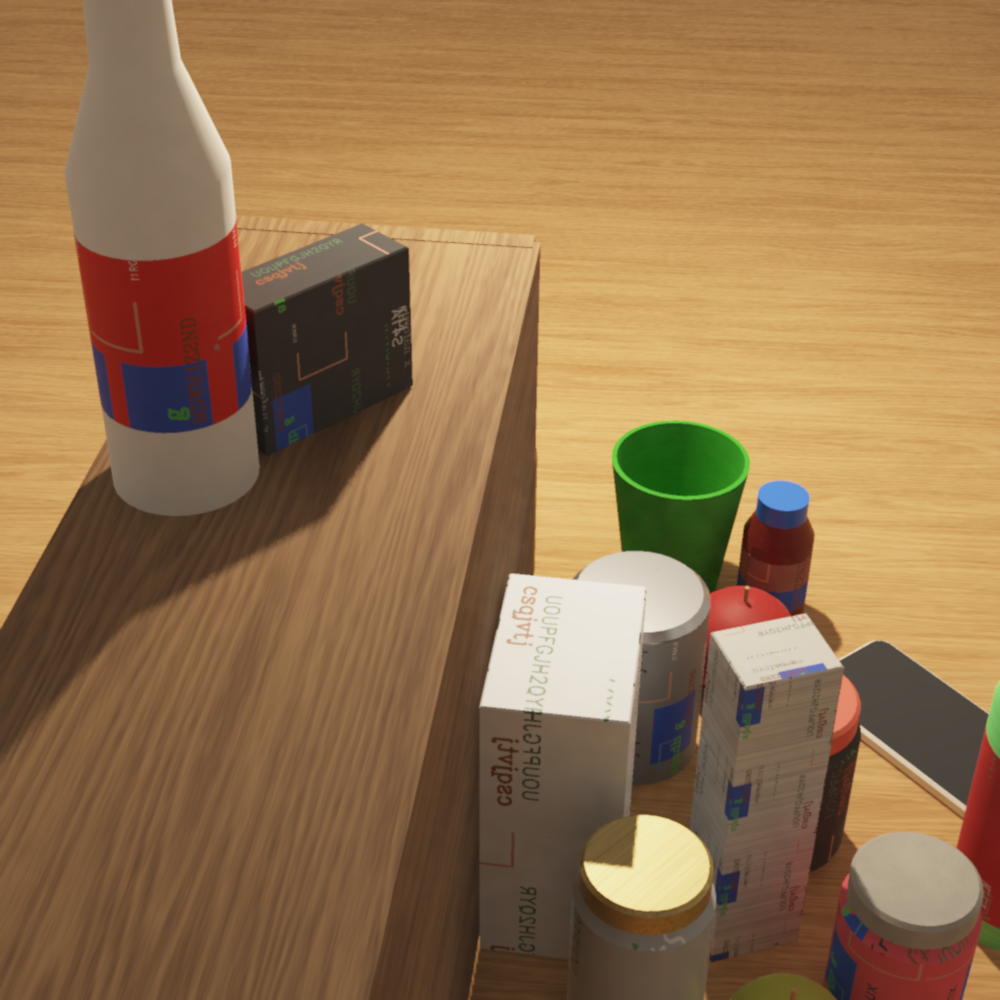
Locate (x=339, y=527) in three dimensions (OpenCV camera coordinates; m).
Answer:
(-0.064, 0.011, 0.673)

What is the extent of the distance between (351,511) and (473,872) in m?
0.198

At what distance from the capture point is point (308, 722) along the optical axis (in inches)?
22.97

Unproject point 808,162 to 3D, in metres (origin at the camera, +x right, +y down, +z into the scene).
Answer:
(0.283, -0.309, 1.551)

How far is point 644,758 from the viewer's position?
2.947 feet

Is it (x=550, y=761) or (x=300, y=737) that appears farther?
(x=550, y=761)

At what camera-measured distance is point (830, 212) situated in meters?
1.470

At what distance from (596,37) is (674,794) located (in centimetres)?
109.7

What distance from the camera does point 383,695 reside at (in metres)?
0.595

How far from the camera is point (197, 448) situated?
2.171ft

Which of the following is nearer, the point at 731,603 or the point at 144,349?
the point at 144,349

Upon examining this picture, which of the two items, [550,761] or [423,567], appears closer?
[423,567]

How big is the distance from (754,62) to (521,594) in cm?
110.0

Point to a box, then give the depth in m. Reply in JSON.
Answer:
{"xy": [327, 333], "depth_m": 0.704}

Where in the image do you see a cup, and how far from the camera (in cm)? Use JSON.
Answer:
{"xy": [679, 472], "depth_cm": 105.0}

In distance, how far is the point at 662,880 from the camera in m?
0.708

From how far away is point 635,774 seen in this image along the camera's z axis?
905 millimetres

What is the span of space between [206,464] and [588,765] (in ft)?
0.708

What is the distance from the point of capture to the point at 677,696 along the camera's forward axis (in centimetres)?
88.0
